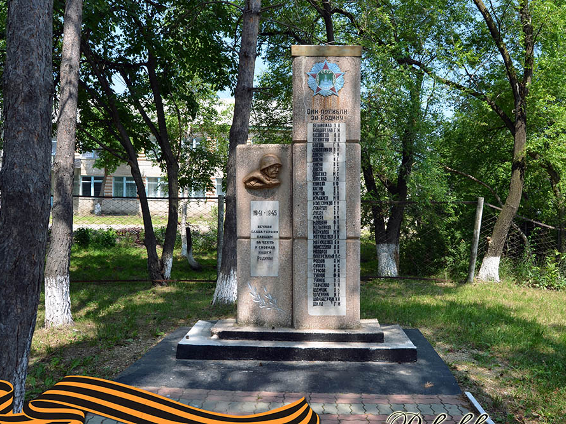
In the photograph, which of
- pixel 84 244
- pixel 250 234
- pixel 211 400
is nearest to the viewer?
pixel 211 400

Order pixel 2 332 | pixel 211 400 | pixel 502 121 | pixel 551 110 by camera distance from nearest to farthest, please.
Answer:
pixel 2 332, pixel 211 400, pixel 551 110, pixel 502 121

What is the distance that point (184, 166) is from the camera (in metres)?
14.0

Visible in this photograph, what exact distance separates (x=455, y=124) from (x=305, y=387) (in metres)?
11.2

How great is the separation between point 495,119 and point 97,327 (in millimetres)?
11228

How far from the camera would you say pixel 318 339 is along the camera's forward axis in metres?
5.58

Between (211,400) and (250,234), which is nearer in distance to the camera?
(211,400)

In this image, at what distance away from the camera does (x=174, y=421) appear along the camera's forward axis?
3653 millimetres

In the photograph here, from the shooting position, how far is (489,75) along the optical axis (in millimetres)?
12125

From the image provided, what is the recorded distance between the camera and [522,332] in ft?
21.2

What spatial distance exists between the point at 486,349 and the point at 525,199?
27.2 feet

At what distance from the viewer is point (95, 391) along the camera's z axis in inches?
165

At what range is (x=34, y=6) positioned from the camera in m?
3.35

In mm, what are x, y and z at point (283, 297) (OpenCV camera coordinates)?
(0, 1062, 5918)

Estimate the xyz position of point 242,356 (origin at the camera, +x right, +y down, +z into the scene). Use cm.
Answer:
(-45, 163, 535)

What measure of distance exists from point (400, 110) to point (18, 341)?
386 inches

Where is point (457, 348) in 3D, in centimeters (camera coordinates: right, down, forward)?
(218, 170, 592)

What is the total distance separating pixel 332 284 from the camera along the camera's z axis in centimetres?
581

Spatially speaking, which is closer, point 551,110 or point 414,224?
point 551,110

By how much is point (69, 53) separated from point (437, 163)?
28.9ft

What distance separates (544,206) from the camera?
12163mm

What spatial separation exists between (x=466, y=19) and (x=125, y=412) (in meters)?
12.2

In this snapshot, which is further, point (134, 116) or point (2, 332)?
point (134, 116)
